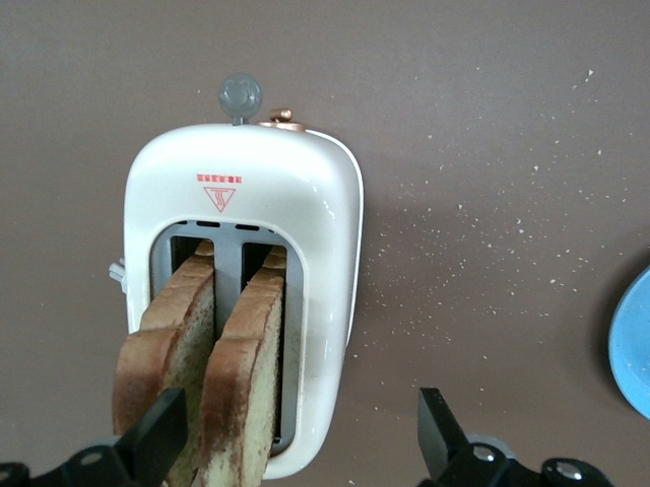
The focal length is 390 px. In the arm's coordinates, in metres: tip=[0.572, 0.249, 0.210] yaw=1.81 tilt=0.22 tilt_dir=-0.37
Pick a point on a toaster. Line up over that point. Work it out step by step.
Toaster: pixel (245, 187)
Spot straight below the gripper: (323, 331)
Offset right in the image ≈ -0.038 m
Offset up in the image ≈ 0.080 m
Image right, in the arm's axes = (cos(yaw), sin(yaw)) = (cos(1.81), sin(1.81)) = (-0.237, 0.972)
Image up, in the arm's axes = (-sin(yaw), cos(yaw)) = (-0.972, -0.237)
Move = offset right × image right + offset up × image up = -0.038 × (-0.237, 0.972) + 0.080 × (-0.972, -0.237) = (-0.069, -0.056) m
Goal = tip + move = (0.572, 0.249) + (-0.069, -0.056) = (0.503, 0.193) m
Distance to move = √((-0.069)² + (-0.056)²) = 0.089 m
Lined up before the move (within 0.02 m)? 0.089 ≥ 0.02, so no
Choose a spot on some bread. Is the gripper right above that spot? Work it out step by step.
Bread: pixel (240, 386)
Spot straight below the gripper: (323, 331)
Offset right in the image ≈ -0.024 m
Offset up in the image ≈ 0.009 m, ignoring height (the point only appears below the landing spot because of the viewpoint)
Image right, in the arm's axes = (cos(yaw), sin(yaw)) = (cos(1.81), sin(1.81)) = (-0.237, 0.972)
Image up, in the arm's axes = (-sin(yaw), cos(yaw)) = (-0.972, -0.237)
Move = offset right × image right + offset up × image up = -0.024 × (-0.237, 0.972) + 0.009 × (-0.972, -0.237) = (-0.003, -0.025) m
Goal = tip + move = (0.572, 0.249) + (-0.003, -0.025) = (0.569, 0.224) m
Distance to move = √((-0.003)² + (-0.025)²) = 0.025 m
Lined up (within 0.02 m)? 0.025 ≥ 0.02, so no
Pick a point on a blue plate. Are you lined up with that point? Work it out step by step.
Blue plate: pixel (631, 324)
Spot straight below the gripper: (323, 331)
Offset right in the image ≈ 0.255 m
Offset up in the image ≈ -0.059 m
Image right, in the arm's axes = (cos(yaw), sin(yaw)) = (cos(1.81), sin(1.81)) = (-0.237, 0.972)
Image up, in the arm's axes = (-sin(yaw), cos(yaw)) = (-0.972, -0.237)
Move = offset right × image right + offset up × image up = 0.255 × (-0.237, 0.972) + (-0.059) × (-0.972, -0.237) = (-0.003, 0.262) m
Goal = tip + move = (0.572, 0.249) + (-0.003, 0.262) = (0.569, 0.511) m
Distance to move = √((-0.003)² + 0.262²) = 0.262 m
Lined up (within 0.02 m)? 0.262 ≥ 0.02, so no
